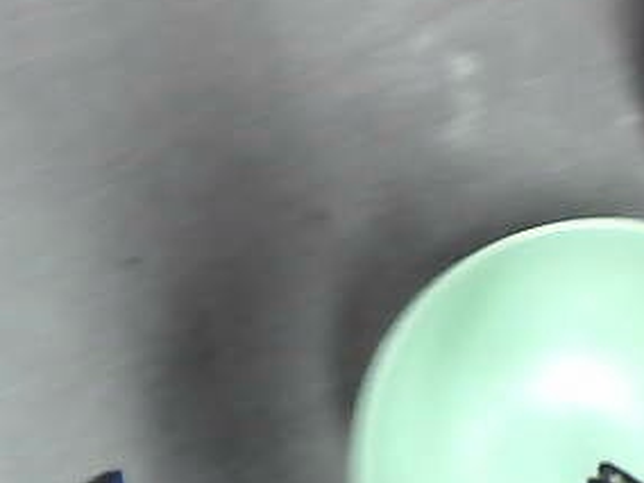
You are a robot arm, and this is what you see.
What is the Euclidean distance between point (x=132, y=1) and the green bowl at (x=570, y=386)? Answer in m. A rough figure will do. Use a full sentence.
In the real scene, point (x=132, y=1) and the green bowl at (x=570, y=386) are separated by 0.24 meters, point to point.

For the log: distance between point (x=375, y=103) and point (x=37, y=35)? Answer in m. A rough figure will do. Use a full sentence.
A straight line from point (x=375, y=103) to point (x=37, y=35) would be 0.15 meters long.

